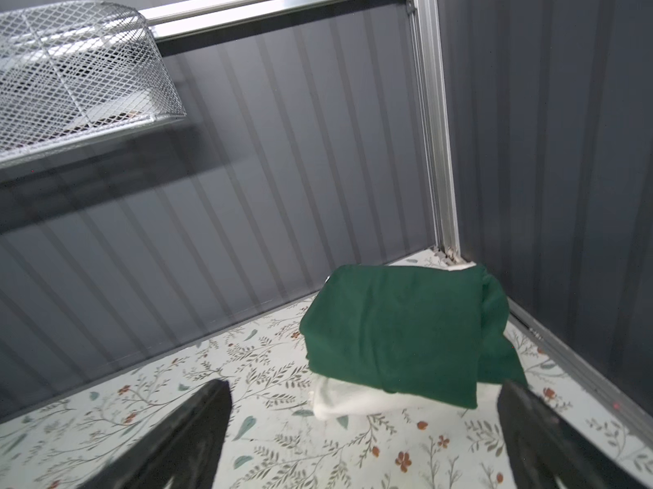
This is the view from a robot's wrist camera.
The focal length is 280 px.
The camera is separated from the green t-shirt at column 394, row 332 by 33 cm.
From the image, the width of the green t-shirt at column 394, row 332 is estimated at 24 cm.
The actual distance between the green t-shirt at column 394, row 332 and the white t-shirt at column 355, row 401 is close to 9 cm.
